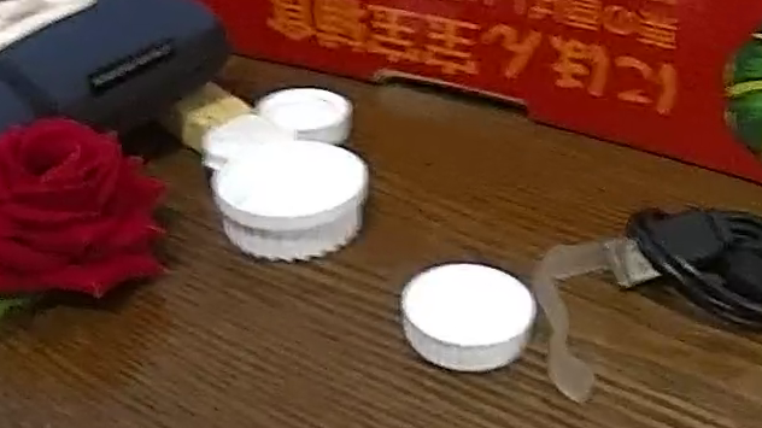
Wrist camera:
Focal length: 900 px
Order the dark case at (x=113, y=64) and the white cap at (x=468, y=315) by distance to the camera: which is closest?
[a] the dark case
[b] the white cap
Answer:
b
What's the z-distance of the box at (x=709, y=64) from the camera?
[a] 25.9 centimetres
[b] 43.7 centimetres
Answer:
a
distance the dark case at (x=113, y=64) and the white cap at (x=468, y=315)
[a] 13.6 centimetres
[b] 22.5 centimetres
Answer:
a
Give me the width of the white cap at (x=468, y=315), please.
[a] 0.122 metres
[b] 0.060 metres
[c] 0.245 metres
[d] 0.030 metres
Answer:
d
